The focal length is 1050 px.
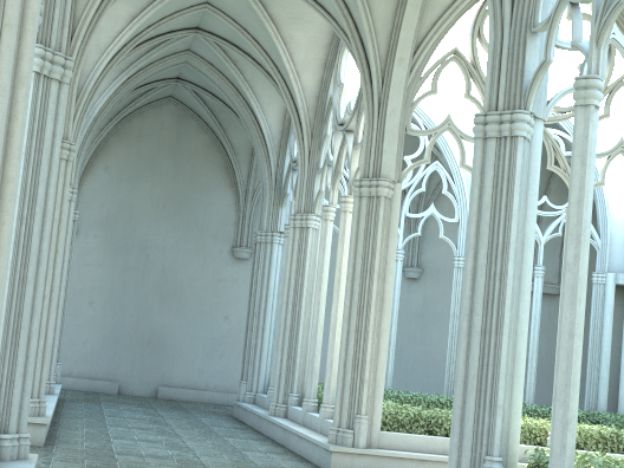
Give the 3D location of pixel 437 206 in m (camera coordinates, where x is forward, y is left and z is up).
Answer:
(28.54, -3.35, 0.74)

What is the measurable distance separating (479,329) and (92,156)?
18.2 m

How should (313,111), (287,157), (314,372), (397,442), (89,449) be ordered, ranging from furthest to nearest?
(287,157)
(313,111)
(314,372)
(397,442)
(89,449)

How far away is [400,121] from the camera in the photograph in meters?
14.9

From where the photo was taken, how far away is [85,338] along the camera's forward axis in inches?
1032

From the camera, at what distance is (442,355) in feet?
92.5

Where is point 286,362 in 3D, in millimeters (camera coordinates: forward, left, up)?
(19025, 466, -2325)

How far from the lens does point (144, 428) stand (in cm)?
1758

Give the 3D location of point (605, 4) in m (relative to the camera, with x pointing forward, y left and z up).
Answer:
(8.84, -2.39, 1.88)

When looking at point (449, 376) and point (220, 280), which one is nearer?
point (449, 376)

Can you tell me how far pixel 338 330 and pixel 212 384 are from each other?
11126 millimetres

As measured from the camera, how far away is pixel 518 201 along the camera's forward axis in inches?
398

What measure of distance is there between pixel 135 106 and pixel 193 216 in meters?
3.28

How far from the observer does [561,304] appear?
343 inches

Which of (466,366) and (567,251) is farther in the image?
(466,366)

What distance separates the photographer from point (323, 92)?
1913cm

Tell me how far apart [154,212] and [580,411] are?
11.4 m

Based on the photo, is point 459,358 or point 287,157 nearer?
point 459,358

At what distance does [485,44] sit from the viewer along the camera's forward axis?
15545 millimetres

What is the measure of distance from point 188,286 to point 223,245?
4.67ft

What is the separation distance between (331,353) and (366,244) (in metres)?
2.40

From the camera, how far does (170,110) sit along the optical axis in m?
27.2

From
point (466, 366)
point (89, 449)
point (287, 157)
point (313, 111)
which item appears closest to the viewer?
point (466, 366)
